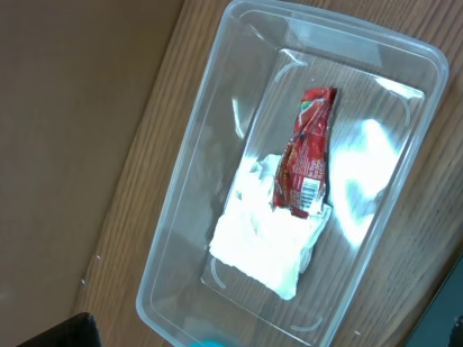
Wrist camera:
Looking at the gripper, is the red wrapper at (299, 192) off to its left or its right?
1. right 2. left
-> 1
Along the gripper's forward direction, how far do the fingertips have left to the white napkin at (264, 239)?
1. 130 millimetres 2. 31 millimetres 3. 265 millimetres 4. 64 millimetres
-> 3
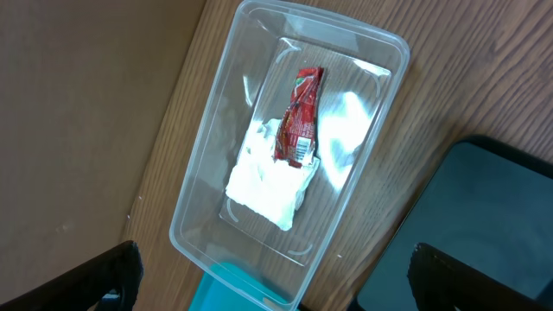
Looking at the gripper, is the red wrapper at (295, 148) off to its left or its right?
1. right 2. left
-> 1
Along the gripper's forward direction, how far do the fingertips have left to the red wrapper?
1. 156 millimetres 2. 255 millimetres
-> 2
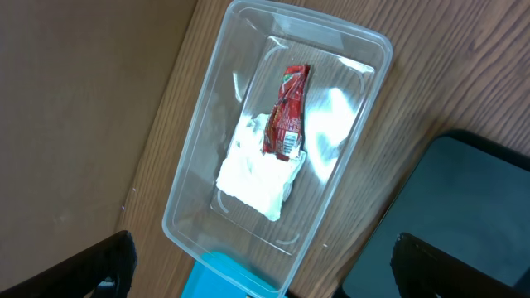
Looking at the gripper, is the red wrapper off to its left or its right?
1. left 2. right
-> 2
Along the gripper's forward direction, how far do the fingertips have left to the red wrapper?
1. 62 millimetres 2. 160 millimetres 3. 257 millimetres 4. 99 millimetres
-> 3
